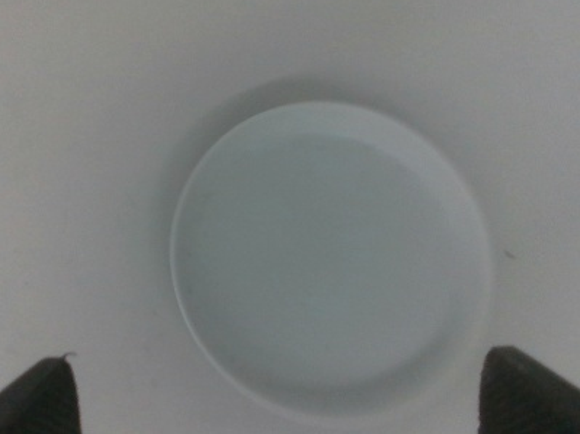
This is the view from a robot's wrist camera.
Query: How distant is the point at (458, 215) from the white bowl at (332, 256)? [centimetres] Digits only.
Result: 8.1
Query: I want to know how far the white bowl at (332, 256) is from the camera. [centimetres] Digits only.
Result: 38.6
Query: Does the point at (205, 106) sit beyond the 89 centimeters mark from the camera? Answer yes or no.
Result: no
